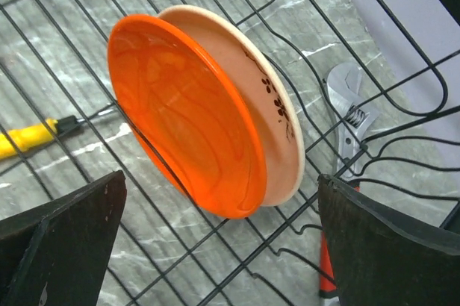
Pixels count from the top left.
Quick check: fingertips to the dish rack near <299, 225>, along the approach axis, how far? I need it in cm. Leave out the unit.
5.3
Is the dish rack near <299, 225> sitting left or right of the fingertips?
right
